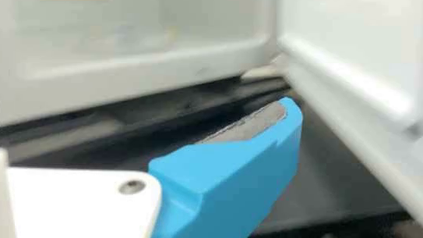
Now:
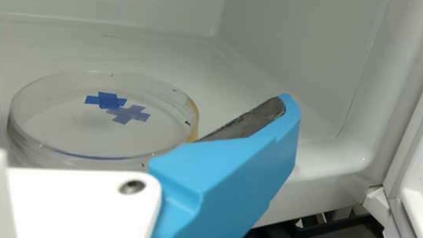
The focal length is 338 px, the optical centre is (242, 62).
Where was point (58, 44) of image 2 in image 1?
[56, 34]
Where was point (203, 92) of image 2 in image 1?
[166, 36]
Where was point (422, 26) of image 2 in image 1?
out of view
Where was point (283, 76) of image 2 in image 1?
[212, 21]
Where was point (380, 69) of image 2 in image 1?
out of view
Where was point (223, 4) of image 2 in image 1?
out of view
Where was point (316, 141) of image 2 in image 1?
[238, 38]
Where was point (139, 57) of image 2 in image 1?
[115, 31]
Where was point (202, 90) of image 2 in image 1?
[165, 35]
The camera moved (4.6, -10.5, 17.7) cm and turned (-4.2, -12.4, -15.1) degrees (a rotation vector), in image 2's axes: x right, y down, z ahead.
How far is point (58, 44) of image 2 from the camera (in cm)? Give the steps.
Match in image 1: (56, 34)
Lens distortion: small
Without the rotation = (56, 34) rotated by (4.2, 12.4, 15.1) degrees = (155, -23)
Disparity in x = 155 - 58 = 97 px
Pixels from centre = 155 - 242 = -87 px
Depth = (focal length * move right - pixels from centre * move ahead) / disparity = (338 * 4.6 - (-87) * 17.7) / 97 = (1554.8 - (-1539.9)) / 97 = 3094.7 / 97 = 31.9 cm
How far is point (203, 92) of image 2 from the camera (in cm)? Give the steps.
Match in image 1: (166, 36)
Lens distortion: small
Without the rotation = (166, 36) rotated by (4.2, 12.4, 15.1) degrees = (252, 3)
Disparity in y = 3 - 92 = -89 px
Pixels from centre = 3 - 62 = -59 px
Depth = (focal length * move down - pixels from centre * move ahead) / disparity = (338 * (-10.5) - (-59) * 17.7) / (-89) = (-3549 - (-1044.3)) / (-89) = -2504.7 / (-89) = 28.1 cm
